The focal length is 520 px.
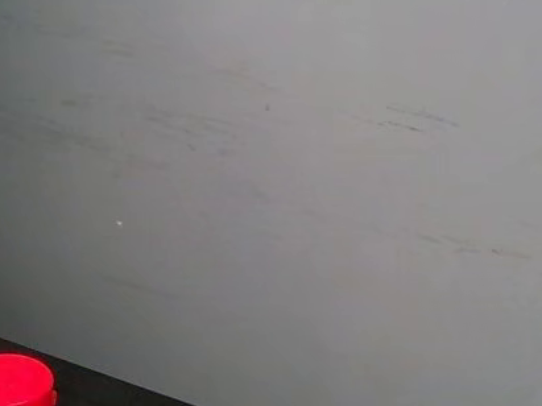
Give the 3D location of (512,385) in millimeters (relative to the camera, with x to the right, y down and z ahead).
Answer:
(325, 246, 694)

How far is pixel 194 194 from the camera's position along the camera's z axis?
0.723 metres

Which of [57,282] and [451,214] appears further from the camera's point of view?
[57,282]

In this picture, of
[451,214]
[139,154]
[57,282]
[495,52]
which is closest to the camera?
[495,52]

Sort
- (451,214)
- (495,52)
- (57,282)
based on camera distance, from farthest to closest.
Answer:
(57,282) > (451,214) > (495,52)

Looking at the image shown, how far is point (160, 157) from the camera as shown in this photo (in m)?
0.722

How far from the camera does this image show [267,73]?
675 mm

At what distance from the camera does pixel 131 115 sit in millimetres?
717

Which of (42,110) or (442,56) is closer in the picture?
(442,56)

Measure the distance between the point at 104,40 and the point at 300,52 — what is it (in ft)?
0.869

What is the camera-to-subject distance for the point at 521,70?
0.620m

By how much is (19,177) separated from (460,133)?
622 millimetres

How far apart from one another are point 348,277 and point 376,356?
123 mm

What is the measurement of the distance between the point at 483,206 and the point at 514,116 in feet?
0.366

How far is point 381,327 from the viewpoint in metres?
0.712

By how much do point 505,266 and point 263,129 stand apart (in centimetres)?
35.6

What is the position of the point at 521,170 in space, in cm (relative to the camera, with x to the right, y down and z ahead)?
(30.2, -3.8, 64.1)

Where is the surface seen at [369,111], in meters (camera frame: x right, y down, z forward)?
(0.122, -0.113, 0.660)

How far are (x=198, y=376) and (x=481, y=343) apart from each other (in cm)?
41.0

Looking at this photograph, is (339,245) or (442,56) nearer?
(442,56)

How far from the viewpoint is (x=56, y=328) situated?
807 millimetres

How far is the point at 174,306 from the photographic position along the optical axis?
76.2cm

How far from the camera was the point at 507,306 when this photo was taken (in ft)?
2.214
